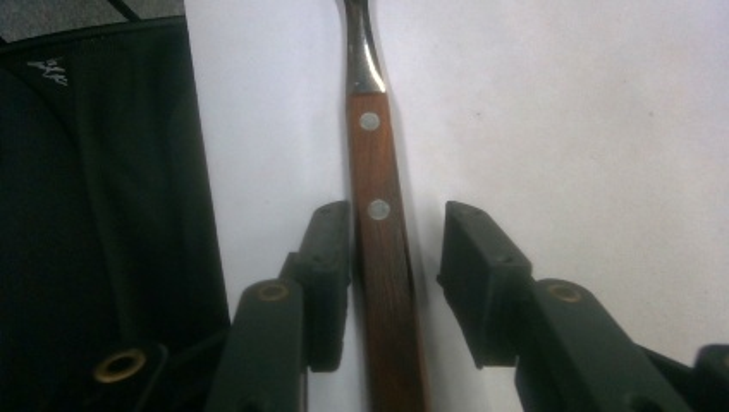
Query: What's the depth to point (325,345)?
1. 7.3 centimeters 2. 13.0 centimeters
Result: 1
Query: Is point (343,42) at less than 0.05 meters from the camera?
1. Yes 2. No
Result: 2
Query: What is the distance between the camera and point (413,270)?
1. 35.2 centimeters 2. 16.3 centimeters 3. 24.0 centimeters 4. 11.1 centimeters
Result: 4
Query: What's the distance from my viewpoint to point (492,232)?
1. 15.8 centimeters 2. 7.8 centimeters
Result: 2
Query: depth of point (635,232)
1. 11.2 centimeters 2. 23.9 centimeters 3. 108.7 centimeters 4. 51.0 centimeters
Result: 1
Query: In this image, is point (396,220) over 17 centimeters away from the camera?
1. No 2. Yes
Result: 1
